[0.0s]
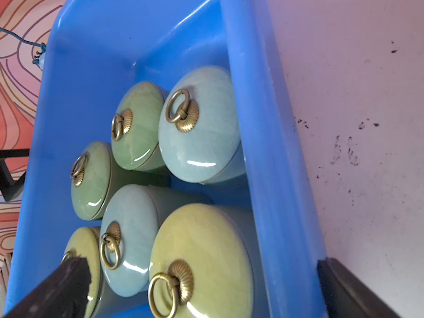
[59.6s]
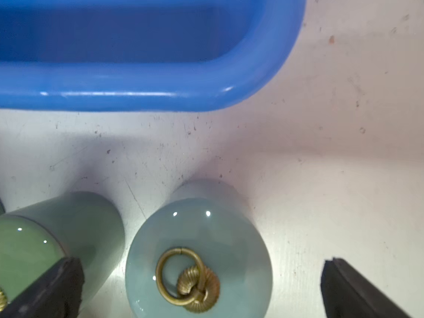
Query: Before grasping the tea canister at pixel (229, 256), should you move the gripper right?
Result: yes
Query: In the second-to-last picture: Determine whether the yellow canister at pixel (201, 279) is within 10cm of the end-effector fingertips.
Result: yes
